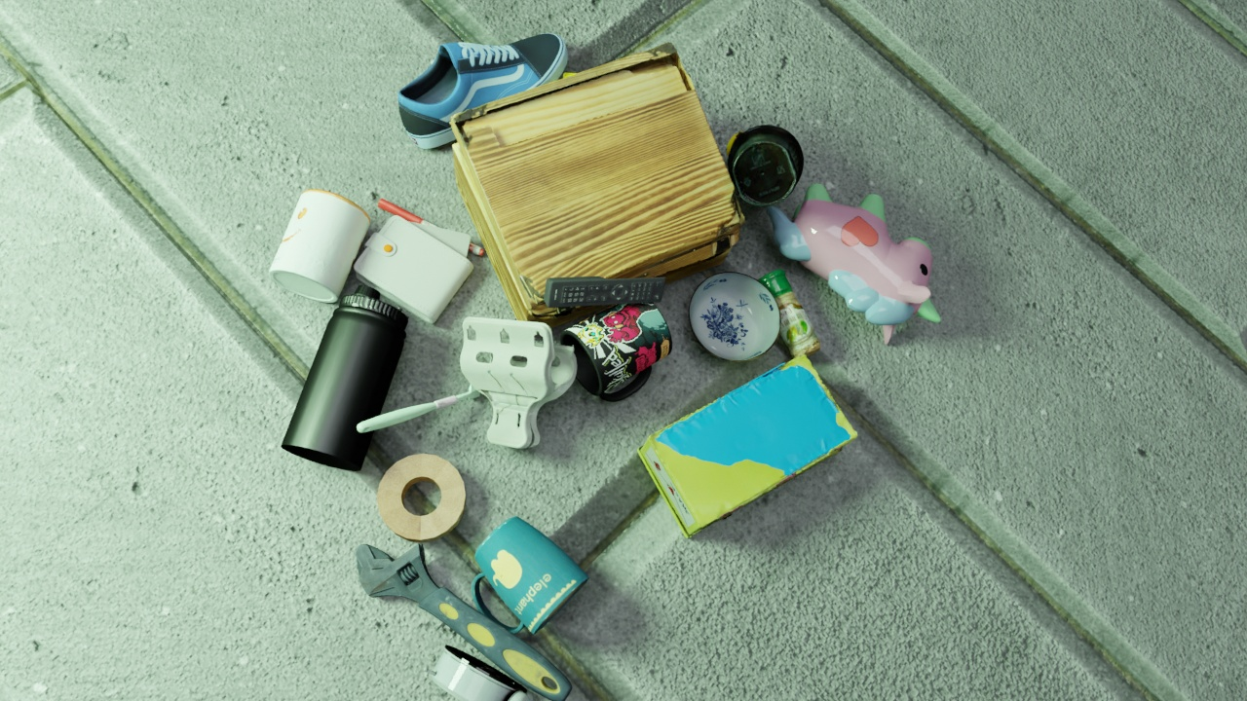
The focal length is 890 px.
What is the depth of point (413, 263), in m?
1.042
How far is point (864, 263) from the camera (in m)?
1.040
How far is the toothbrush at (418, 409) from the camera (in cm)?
97.9
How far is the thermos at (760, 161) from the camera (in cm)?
106.9
